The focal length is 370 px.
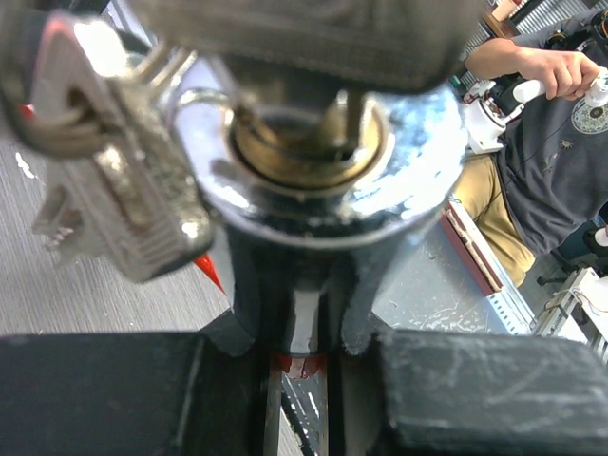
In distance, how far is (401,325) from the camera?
1.732 feet

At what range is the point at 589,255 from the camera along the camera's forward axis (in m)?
2.659

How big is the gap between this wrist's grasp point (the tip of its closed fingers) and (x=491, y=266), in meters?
0.649

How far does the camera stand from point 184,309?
378mm

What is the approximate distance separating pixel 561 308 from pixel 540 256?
0.383 m

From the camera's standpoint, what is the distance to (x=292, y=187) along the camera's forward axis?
50mm

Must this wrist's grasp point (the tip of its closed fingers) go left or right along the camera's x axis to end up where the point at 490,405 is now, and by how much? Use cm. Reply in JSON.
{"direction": "right", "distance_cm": 1.8}

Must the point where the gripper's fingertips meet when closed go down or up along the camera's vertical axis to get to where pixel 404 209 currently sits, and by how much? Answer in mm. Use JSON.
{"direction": "up", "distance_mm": 20}

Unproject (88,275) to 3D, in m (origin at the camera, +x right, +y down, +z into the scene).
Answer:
(-0.200, 0.043, 0.344)

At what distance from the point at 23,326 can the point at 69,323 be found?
0.032 m

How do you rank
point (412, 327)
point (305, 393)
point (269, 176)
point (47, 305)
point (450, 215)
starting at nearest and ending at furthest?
point (269, 176) → point (47, 305) → point (305, 393) → point (412, 327) → point (450, 215)

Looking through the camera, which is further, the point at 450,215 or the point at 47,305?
the point at 450,215

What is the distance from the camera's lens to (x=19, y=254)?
32.2cm

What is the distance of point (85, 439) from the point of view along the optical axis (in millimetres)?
29

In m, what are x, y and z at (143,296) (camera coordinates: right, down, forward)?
(-0.156, 0.065, 0.361)

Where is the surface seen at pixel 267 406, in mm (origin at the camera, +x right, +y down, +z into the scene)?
(-8, 37, 78)

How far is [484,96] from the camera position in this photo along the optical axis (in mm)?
942

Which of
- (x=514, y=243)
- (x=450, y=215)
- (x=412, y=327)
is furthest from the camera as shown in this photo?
(x=514, y=243)

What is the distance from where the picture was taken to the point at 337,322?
0.070 meters

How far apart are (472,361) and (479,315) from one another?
0.683 meters

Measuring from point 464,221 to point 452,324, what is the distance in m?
0.230

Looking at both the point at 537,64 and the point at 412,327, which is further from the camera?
the point at 537,64

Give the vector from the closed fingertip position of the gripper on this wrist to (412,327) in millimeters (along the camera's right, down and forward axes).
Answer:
(159, 124, 388)

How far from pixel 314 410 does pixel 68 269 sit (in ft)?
0.928

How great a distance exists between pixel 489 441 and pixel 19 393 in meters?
0.039

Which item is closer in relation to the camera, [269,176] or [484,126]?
[269,176]

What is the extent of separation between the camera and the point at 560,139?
0.893 metres
